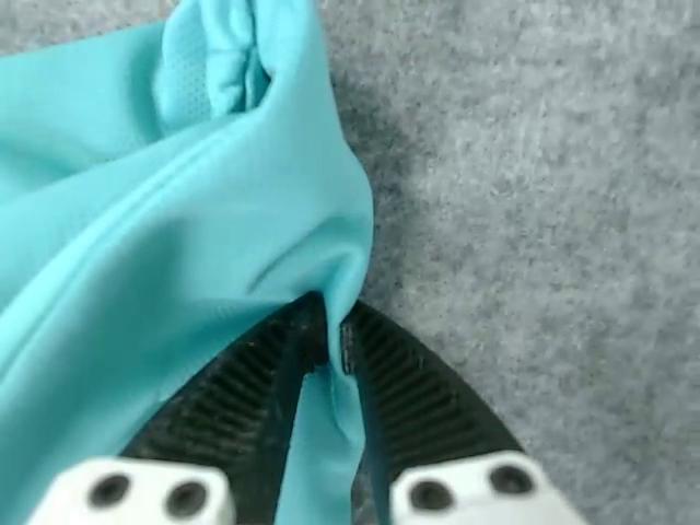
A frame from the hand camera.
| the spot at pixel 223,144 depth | 10.5 centimeters |
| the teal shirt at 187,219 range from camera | 10.9 centimeters |
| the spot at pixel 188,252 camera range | 11.4 centimeters |
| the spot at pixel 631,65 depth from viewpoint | 11.4 centimeters |
